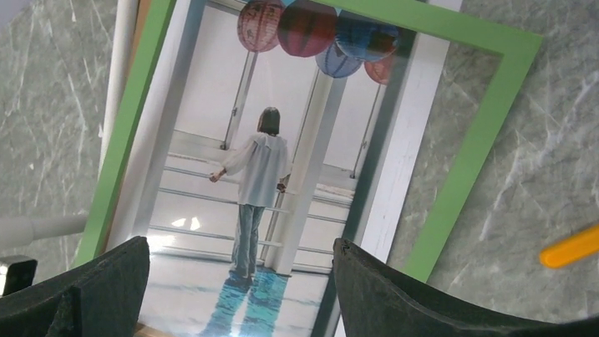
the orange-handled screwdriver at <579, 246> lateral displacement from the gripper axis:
25 cm right
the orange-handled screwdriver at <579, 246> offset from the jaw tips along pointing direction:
7 cm
